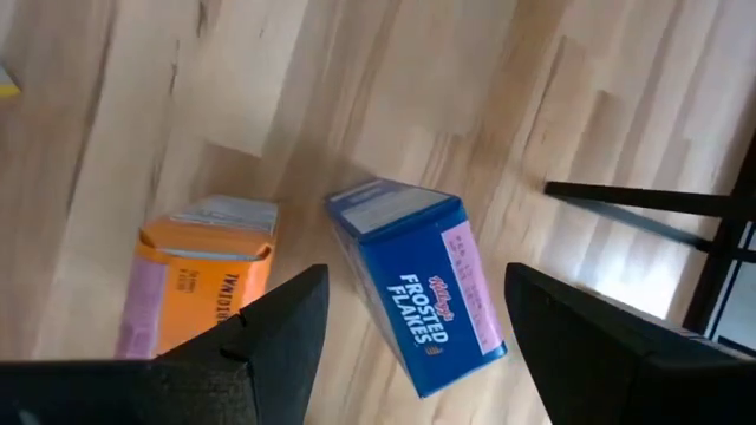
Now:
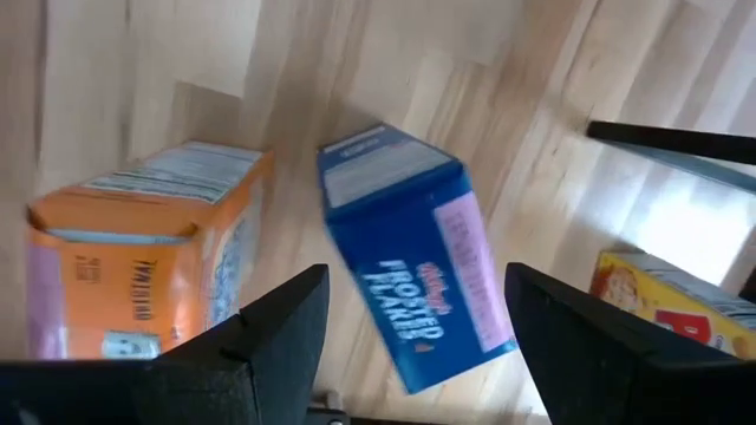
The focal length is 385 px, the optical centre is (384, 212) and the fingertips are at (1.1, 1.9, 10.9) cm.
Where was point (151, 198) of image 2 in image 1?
[225, 229]
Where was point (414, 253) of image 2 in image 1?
[425, 269]
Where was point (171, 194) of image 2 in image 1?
[237, 226]
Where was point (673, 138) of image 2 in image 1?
[614, 192]
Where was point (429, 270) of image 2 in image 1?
[436, 283]
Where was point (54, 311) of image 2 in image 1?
[152, 316]
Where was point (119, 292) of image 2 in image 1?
[208, 300]
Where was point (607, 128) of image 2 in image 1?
[560, 185]
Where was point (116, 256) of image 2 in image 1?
[211, 270]
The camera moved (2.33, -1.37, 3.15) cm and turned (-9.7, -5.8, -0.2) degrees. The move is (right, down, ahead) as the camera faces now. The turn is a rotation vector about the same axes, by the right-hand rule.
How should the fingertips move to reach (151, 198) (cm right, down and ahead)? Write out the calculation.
In image 1: (225, 229)
Lens distortion: small
Corrected for the turn = (225, 229) rotated by (9.7, 5.8, 0.2) degrees = (268, 164)
Parallax in x = 268 - 151 = 117 px
Pixels from centre = 268 - 384 = -116 px
Depth = (focal length · move right - pixels from centre · move ahead) / parallax = (385 · 2.33 - (-116) · 3.15) / 117 = (897.05 - (-365.4)) / 117 = 1262.45 / 117 = 10.8 cm
Right of the camera = (x - centre x) · depth / focal length = (151 - 384) · 10.8 / 385 = -6.5 cm
Down from the camera = (y - centre y) · depth / focal length = (198 - 212) · 10.8 / 385 = -0.4 cm
From the fingertips = (right, down, depth) - fingertips = (-6.5, -0.4, 10.8) - (1.1, 1.9, 10.9) = (-7.6, -2.3, -0.1) cm
Between the fingers? no
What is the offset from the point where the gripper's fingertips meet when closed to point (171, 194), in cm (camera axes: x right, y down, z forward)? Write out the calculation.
In image 1: (237, 226)
Lens distortion: small
Corrected for the turn = (237, 226) rotated by (9.7, 5.8, 0.2) degrees = (279, 161)
Parallax in x = 279 - 171 = 108 px
Pixels from centre = 279 - 384 = -105 px
Depth = (focal length · move right - pixels from centre · move ahead) / parallax = (385 · 2.33 - (-105) · 3.15) / 108 = (897.05 - (-330.75)) / 108 = 1227.8 / 108 = 11.4 cm
Right of the camera = (x - centre x) · depth / focal length = (171 - 384) · 11.4 / 385 = -6.3 cm
Down from the camera = (y - centre y) · depth / focal length = (194 - 212) · 11.4 / 385 = -0.5 cm
From the fingertips = (right, down, depth) - fingertips = (-6.3, -0.5, 11.4) - (1.1, 1.9, 10.9) = (-7.4, -2.4, 0.5) cm
Between the fingers? no
